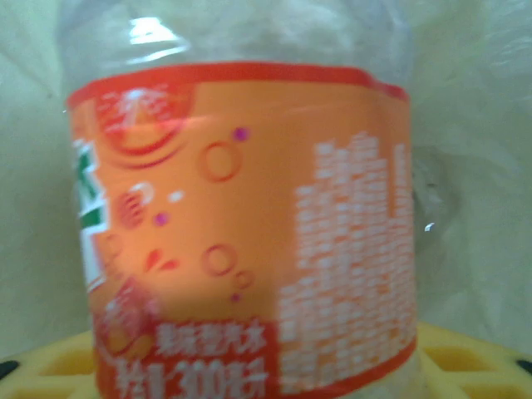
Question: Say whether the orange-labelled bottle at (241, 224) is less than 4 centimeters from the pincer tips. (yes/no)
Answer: no

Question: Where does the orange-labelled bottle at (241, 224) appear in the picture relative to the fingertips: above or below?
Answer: above

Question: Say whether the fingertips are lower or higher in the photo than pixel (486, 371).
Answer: higher

